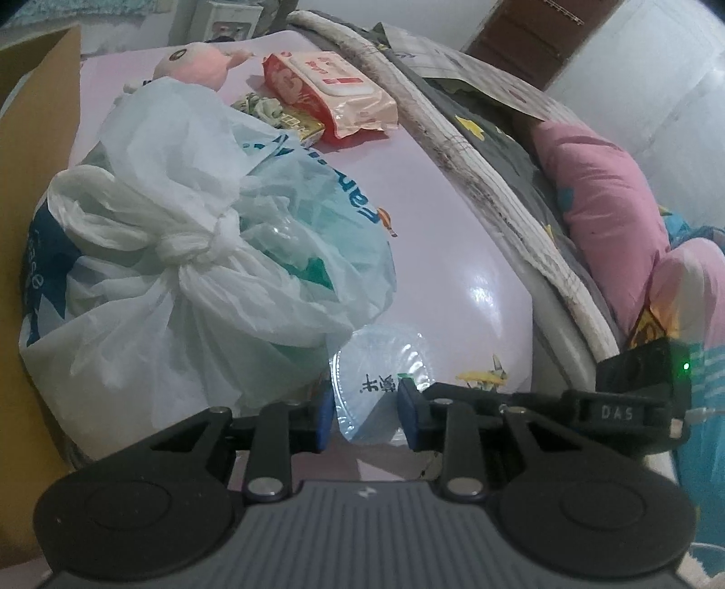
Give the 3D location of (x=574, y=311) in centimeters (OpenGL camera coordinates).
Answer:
(25.3, -0.1, -35.6)

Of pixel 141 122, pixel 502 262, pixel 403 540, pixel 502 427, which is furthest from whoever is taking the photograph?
pixel 502 262

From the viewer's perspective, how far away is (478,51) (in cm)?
203.1

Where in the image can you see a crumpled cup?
(383, 385)

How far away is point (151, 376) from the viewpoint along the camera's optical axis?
11.0 centimetres

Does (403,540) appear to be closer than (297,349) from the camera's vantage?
Yes

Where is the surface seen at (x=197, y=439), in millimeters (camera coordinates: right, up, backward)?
(-47, -36, -82)

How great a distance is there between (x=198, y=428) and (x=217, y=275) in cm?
5.9

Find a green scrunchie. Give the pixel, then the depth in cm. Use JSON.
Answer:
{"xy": [263, 107], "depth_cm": 24.7}

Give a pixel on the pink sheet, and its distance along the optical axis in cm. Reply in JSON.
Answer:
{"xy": [476, 254], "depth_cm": 35.6}

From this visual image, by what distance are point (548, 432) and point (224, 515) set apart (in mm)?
78

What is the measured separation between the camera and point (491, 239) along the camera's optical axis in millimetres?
380

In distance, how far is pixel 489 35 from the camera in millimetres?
1892

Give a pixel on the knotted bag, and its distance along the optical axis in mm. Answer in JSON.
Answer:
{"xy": [204, 254], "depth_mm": 117}

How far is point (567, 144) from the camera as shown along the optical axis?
52.1cm

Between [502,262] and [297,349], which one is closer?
[297,349]

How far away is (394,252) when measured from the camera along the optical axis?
0.988 ft

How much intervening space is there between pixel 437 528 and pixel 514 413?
0.170 feet

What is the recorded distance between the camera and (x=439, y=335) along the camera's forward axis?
10.91 inches

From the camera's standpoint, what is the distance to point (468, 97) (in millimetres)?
590
